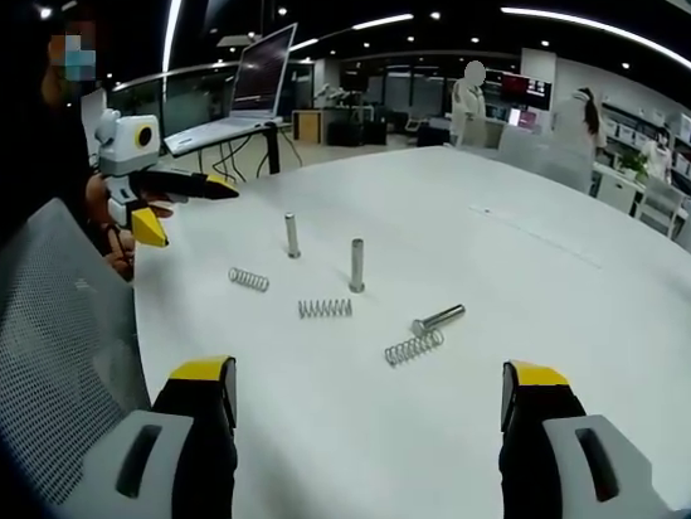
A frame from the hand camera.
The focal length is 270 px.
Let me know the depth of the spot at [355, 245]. 25.9 cm
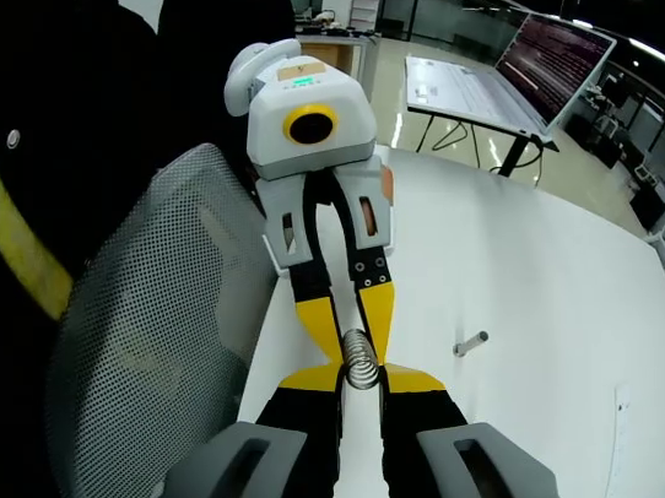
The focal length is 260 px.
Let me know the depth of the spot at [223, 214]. 25.0 cm
